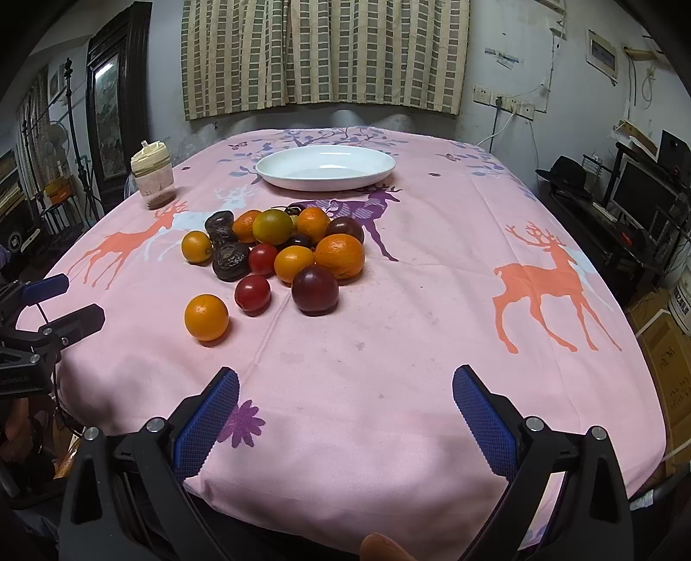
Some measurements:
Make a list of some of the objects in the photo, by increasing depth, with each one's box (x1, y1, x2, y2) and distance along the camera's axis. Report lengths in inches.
1. orange fruit: [184, 294, 229, 342], 7.0 in
2. red cherry tomato: [235, 274, 271, 312], 8.2 in
3. orange fruit: [314, 233, 365, 280], 8.9 in
4. orange fruit: [274, 246, 314, 284], 9.2 in
5. black wrinkled dried fruit: [212, 242, 250, 282], 9.5 in
6. red cherry tomato: [249, 243, 278, 276], 9.5 in
7. orange fruit: [181, 231, 212, 264], 10.0 in
8. black wrinkled dried fruit: [205, 210, 238, 249], 10.7 in
9. orange fruit: [296, 207, 330, 245], 10.8 in
10. orange fruit: [232, 210, 261, 243], 11.0 in
11. white oval plate: [255, 145, 396, 192], 19.4 in

